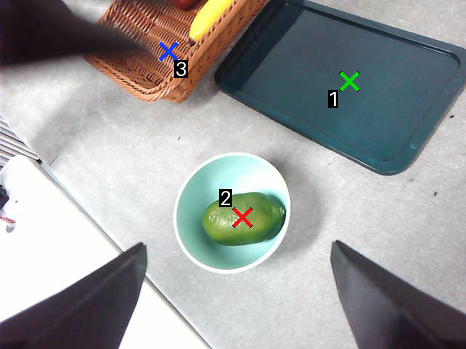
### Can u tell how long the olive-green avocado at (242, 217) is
3.3 in

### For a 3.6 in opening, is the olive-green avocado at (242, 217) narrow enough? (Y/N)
Y

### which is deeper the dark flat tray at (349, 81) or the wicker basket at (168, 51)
the wicker basket

